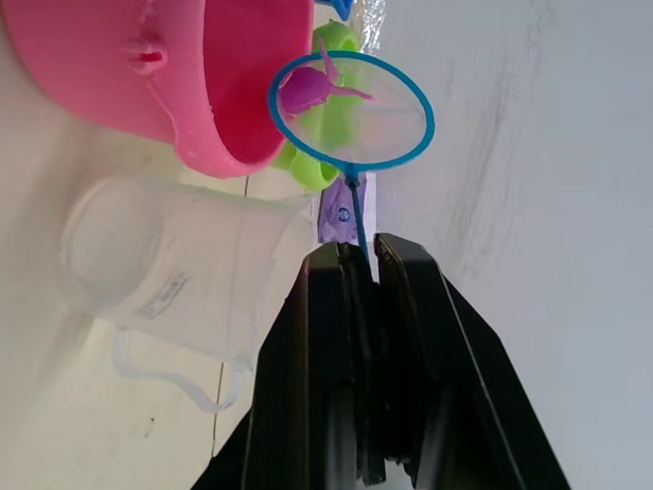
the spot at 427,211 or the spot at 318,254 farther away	the spot at 427,211
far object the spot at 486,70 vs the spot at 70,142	the spot at 486,70
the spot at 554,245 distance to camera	620 mm
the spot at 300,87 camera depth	174 mm
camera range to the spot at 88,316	205 mm
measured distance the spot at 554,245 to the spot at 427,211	196 mm
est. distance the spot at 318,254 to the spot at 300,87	114 mm
